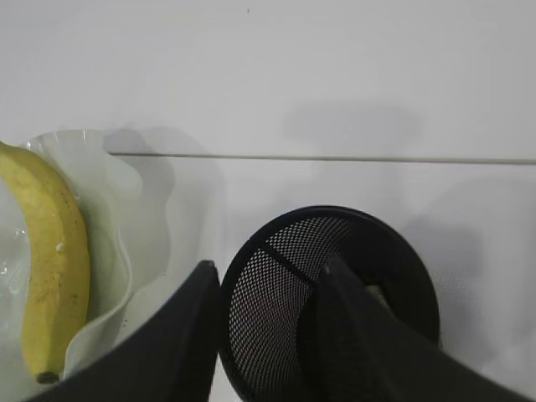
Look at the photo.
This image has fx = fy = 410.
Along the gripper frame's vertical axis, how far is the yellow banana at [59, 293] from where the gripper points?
down 114 millimeters

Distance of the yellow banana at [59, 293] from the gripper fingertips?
226 millimeters

